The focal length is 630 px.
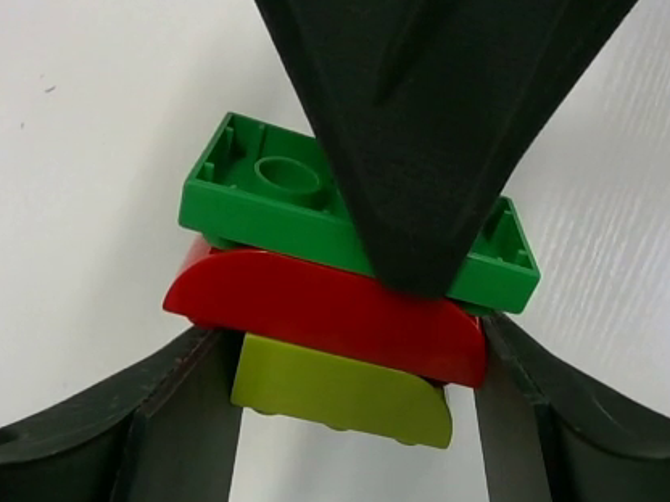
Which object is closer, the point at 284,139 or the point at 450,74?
the point at 450,74

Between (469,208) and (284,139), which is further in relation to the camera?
(284,139)

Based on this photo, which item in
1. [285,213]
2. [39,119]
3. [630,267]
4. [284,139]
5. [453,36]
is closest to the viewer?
[453,36]

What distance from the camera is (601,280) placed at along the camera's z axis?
281 mm

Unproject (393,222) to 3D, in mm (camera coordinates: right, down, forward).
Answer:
(9, -4, 99)

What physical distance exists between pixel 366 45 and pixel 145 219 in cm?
25.8

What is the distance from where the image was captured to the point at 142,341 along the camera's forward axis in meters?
0.317

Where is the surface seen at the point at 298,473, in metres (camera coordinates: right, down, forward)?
(-0.016, 0.104, 0.298)

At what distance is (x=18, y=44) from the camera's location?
1.129 ft

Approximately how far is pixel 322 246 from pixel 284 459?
0.690 ft

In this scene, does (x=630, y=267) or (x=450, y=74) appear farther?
(x=630, y=267)

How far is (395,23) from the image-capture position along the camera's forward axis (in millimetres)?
82

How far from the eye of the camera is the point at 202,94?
323 mm

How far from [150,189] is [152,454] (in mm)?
249

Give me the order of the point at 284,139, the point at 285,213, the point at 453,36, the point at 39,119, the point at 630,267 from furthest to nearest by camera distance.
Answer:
the point at 39,119 → the point at 630,267 → the point at 284,139 → the point at 285,213 → the point at 453,36

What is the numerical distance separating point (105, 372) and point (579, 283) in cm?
23.1

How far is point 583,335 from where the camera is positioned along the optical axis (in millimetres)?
280

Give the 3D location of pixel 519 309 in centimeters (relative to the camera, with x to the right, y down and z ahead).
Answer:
(3.5, 1.1, 11.8)

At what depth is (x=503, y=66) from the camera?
8.7cm

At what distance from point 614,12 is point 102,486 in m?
0.087

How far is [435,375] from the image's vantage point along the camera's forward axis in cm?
12.4

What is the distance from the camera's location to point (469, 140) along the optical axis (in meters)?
0.092

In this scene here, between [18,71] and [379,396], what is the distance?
304 millimetres
